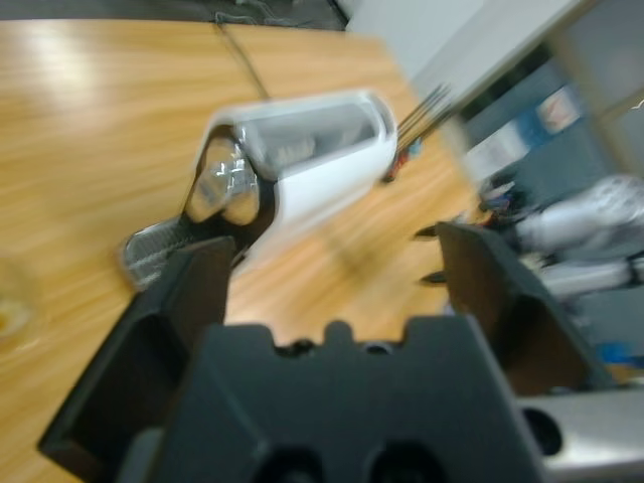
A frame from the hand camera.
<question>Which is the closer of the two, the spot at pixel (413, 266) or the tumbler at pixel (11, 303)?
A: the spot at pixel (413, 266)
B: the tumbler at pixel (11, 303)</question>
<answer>B</answer>
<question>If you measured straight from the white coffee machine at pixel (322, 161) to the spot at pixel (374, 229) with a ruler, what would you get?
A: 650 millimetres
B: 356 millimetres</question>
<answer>B</answer>
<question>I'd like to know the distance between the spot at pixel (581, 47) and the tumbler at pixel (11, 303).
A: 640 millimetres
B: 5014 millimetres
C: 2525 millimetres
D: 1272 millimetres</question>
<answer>C</answer>
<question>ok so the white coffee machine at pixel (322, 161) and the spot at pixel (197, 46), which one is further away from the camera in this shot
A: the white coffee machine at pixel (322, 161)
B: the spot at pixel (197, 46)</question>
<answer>B</answer>
